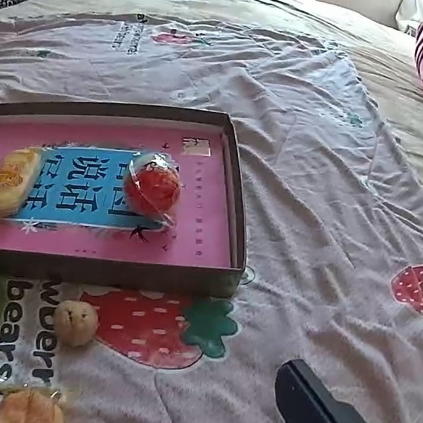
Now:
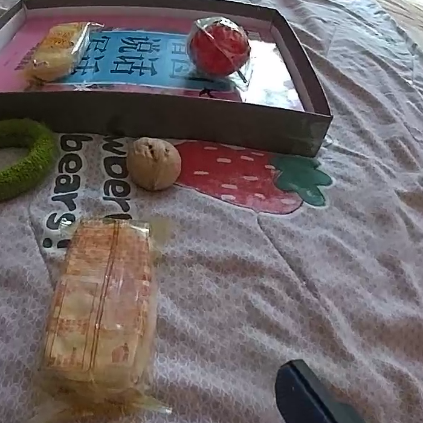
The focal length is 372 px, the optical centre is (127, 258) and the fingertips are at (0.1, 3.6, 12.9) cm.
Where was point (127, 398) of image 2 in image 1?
out of view
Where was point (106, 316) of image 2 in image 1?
out of view
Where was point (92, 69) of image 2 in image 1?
[40, 202]
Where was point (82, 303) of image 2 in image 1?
out of view
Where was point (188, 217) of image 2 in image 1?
[96, 376]
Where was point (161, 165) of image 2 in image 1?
[77, 331]
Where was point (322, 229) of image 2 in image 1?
[213, 384]
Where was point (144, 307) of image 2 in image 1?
out of view
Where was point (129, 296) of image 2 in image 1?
out of view
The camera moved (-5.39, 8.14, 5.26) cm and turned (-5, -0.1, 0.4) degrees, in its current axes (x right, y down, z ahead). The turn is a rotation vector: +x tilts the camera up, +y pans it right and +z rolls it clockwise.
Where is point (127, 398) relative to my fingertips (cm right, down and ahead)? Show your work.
Match in image 1: out of view, so can't triangulate
Depth by eye ≈ 13.3 cm
Right of the camera ≈ 0.0 cm
Down from the camera ≈ 5.3 cm
Offset = (right, down, depth) − fingertips = (0.0, 5.3, 13.3) − (0.1, 3.6, 12.9) = (-0.1, 1.7, 0.4) cm
Between the fingers? maybe
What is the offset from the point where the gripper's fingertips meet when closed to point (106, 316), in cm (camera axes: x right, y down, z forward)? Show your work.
Match in image 1: out of view, so can't triangulate
Depth by eye ≈ 14.0 cm
Right of the camera = (x − centre x) × depth ÷ focal length = (106 − 127) × 14.0 ÷ 372 = -0.8 cm
Down from the camera = (y − centre y) × depth ÷ focal length = (316 − 258) × 14.0 ÷ 372 = 2.2 cm
Offset = (right, down, depth) − fingertips = (-0.8, 2.2, 14.0) − (0.1, 3.6, 12.9) = (-0.9, -1.4, 1.1) cm
Between the fingers? maybe
